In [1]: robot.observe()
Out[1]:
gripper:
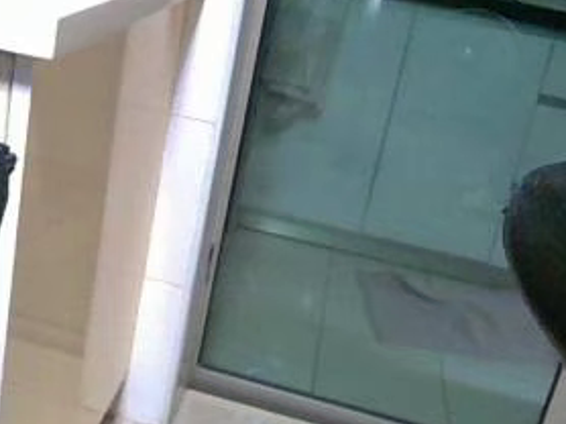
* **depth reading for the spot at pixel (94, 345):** 1039mm
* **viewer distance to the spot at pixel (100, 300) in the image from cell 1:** 1009mm
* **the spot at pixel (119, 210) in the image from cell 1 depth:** 991mm
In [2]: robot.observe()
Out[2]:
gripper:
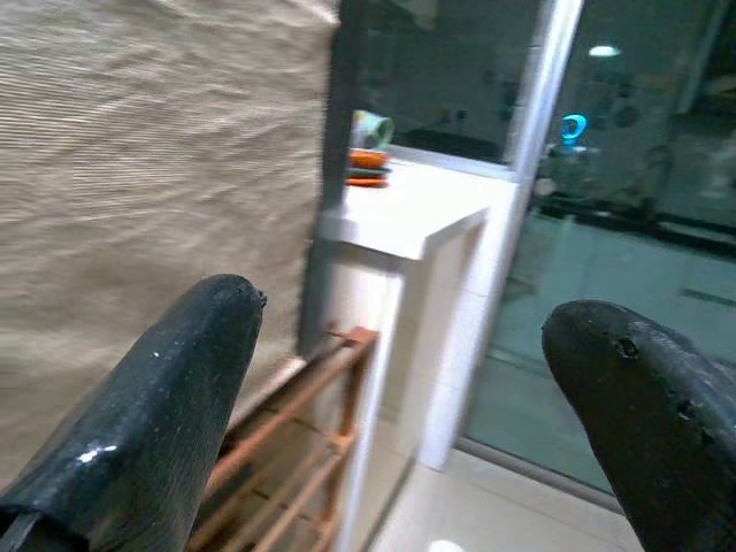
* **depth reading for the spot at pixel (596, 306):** 85mm
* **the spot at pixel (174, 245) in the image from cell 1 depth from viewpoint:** 1187mm
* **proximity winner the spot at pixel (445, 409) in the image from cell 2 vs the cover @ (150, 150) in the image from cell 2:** the cover @ (150, 150) in the image from cell 2
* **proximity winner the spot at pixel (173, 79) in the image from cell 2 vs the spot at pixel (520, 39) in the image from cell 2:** the spot at pixel (173, 79) in the image from cell 2
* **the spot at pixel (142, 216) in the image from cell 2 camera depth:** 266mm
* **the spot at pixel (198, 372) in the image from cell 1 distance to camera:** 1411mm
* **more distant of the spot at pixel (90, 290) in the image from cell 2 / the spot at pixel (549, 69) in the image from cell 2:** the spot at pixel (549, 69) in the image from cell 2
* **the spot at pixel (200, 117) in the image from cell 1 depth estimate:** 1119mm
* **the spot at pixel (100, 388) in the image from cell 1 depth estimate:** 1117mm
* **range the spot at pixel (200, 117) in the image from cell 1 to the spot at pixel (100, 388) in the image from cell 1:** 386mm
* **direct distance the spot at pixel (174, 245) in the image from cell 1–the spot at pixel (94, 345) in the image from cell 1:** 205mm
